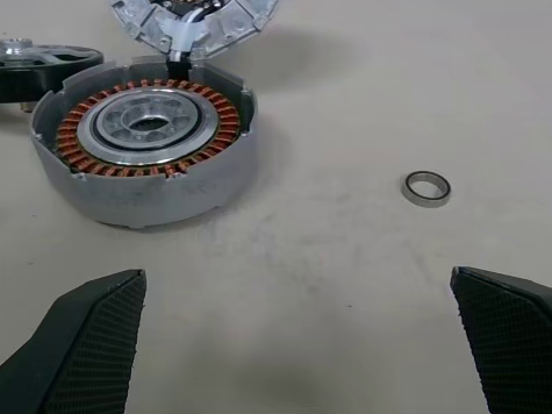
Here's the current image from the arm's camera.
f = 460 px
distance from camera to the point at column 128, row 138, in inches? 7.2 inches
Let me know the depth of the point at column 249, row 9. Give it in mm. 216 millimeters
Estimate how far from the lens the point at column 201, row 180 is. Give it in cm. 17.3 centimeters
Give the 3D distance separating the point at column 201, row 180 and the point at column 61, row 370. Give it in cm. 11.7 centimeters
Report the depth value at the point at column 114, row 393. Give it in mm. 78 millimeters
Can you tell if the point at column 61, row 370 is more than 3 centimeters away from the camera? yes
